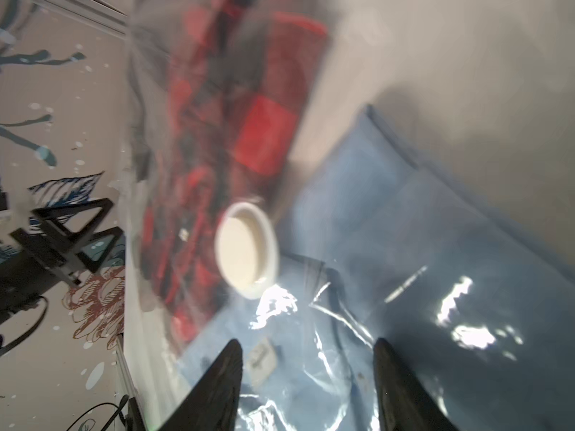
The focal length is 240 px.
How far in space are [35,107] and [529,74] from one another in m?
0.758

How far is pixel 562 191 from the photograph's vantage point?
0.068 m

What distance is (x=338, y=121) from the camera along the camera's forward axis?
0.124 meters

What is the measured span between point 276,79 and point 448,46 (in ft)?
0.308

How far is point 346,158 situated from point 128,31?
679mm

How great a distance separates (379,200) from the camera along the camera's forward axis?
9.9 centimetres

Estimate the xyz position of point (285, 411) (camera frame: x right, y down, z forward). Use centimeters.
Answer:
(0.0, 10.6, 14.1)

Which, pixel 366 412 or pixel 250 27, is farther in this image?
pixel 250 27

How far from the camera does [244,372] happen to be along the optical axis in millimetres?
174

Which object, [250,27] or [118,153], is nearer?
[250,27]

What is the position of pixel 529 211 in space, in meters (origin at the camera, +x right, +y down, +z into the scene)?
(0.080, -0.001, 0.074)

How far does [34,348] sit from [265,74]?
0.800 meters

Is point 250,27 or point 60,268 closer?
point 250,27

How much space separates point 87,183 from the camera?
0.597 metres

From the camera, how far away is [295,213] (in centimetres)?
13.3

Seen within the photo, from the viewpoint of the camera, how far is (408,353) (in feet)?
0.299

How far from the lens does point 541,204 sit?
0.236 ft
